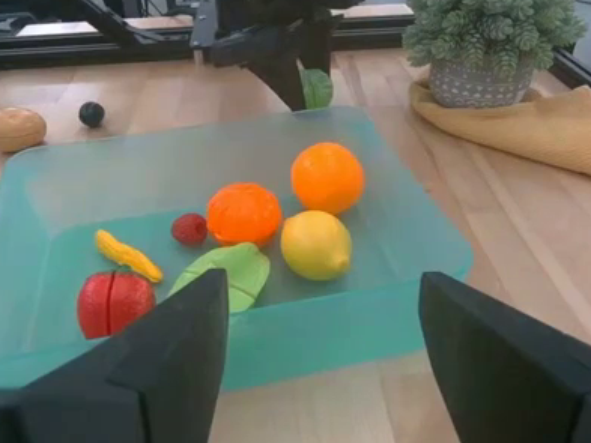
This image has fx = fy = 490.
Let me know the depth of point [211, 305]. -> 8.7cm
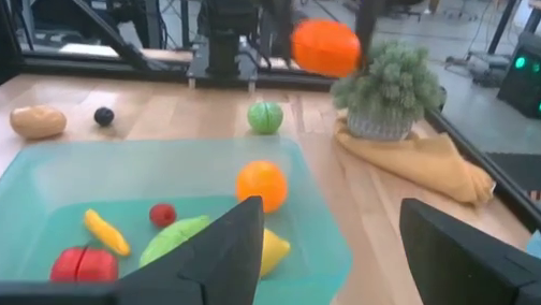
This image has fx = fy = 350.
Let me know the depth of point [199, 238]. -> 7.6cm
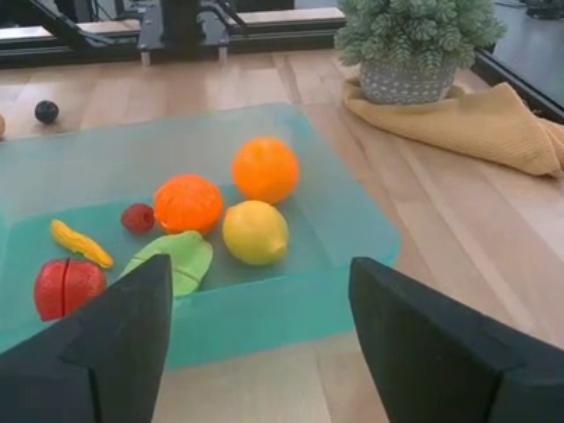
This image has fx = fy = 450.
Let me know the depth of point [36, 131]. -> 45.5cm
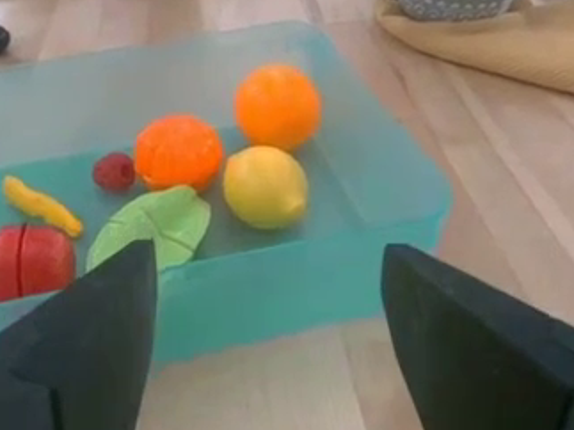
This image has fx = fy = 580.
Let me know the depth of point [304, 167]. -> 35.5cm
